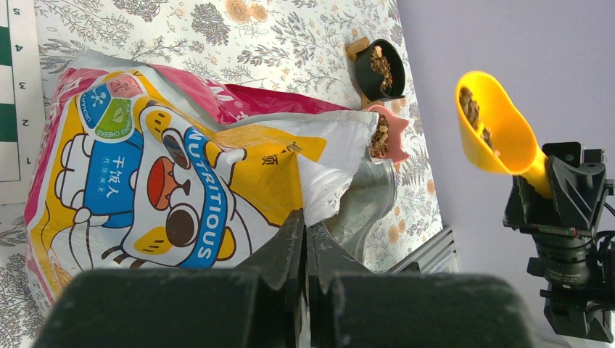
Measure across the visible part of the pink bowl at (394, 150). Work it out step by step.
Real span ≈ 11.9 cm
Edge pixels: (382, 106), (404, 160)
Apparent span = √((404 − 382)² + (160 − 106)²) = 58 px
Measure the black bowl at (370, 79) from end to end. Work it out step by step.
Real span ≈ 12.3 cm
Edge pixels: (374, 40), (384, 100)
Apparent span = √((384 − 374)² + (100 − 40)²) = 61 px
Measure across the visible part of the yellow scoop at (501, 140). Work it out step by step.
Real span ≈ 6.4 cm
Edge pixels: (470, 161), (527, 123)
Apparent span = √((527 − 470)² + (161 − 123)²) = 69 px
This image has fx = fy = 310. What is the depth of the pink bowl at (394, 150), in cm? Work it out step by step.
Distance = focal length × real span ÷ apparent span = 310 × 11.9 ÷ 58 = 63.6 cm
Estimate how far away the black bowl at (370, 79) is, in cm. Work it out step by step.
Distance = focal length × real span ÷ apparent span = 310 × 12.3 ÷ 61 = 62.5 cm
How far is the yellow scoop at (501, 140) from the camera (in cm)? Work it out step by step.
Distance = focal length × real span ÷ apparent span = 310 × 6.4 ÷ 69 = 28.8 cm
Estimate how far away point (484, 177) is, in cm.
78.7
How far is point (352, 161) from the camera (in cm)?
15.6
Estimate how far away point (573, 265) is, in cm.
36.4
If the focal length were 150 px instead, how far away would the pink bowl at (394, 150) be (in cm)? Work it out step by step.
Distance = focal length × real span ÷ apparent span = 150 × 11.9 ÷ 58 = 30.8 cm
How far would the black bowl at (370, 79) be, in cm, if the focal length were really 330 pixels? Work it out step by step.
Distance = focal length × real span ÷ apparent span = 330 × 12.3 ÷ 61 = 66.5 cm
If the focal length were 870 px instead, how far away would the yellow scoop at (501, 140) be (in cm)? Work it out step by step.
Distance = focal length × real span ÷ apparent span = 870 × 6.4 ÷ 69 = 80.7 cm
